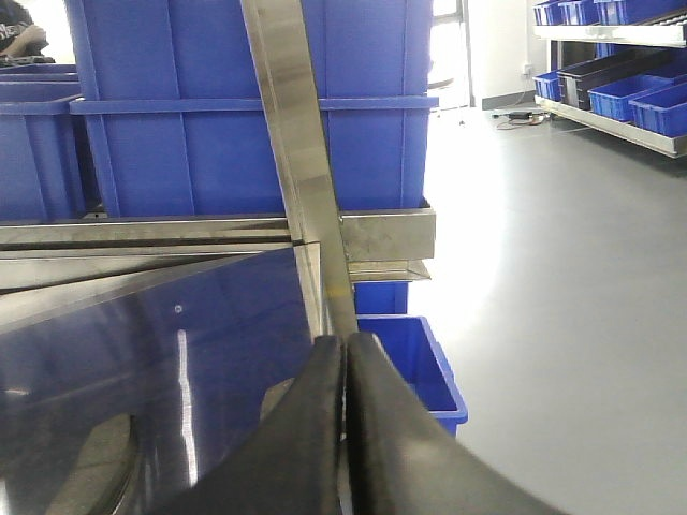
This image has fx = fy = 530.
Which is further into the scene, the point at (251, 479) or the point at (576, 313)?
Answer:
point at (576, 313)
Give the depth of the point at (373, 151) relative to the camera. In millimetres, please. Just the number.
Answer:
718
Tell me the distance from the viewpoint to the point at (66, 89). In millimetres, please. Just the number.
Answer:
839
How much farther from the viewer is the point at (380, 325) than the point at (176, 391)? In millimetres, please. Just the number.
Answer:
843
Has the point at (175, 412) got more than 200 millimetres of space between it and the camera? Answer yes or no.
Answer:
Yes.
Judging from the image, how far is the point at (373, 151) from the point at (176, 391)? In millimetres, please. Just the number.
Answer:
422
